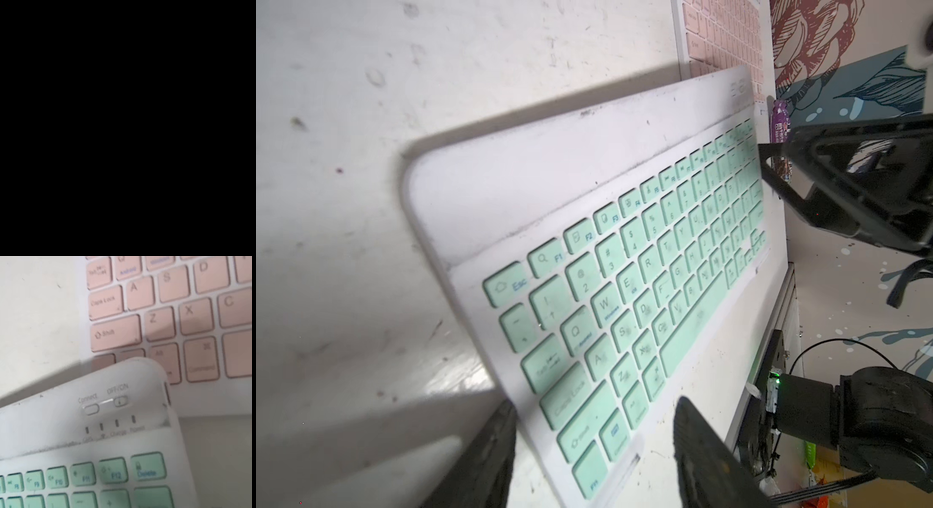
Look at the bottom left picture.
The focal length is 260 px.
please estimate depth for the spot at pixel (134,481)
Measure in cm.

It's roughly 10.4 cm from the lens.

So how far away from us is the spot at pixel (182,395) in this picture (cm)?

Maybe 13.6 cm.

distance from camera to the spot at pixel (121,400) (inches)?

That's 4.3 in.

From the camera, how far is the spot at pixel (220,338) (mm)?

Looks like 131 mm.

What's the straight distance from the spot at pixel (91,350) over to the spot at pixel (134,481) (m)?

I'd say 0.077 m.

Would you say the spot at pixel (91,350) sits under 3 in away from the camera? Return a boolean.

false

